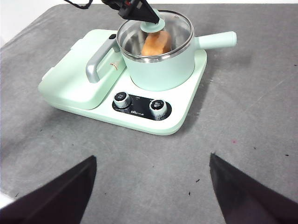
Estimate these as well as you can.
What's the distance from my viewpoint to the point at x=243, y=180?
Approximately 9 cm.

What's the distance from my viewpoint to the orange-brown potato near x=156, y=44?
Approximately 42 cm.

What's the distance from my viewpoint to the point at x=287, y=180?
Approximately 35 cm.

What's the distance from my viewpoint to the point at x=216, y=11?
Approximately 70 cm.

What's the distance from my viewpoint to the point at x=81, y=190?
Approximately 10 cm.

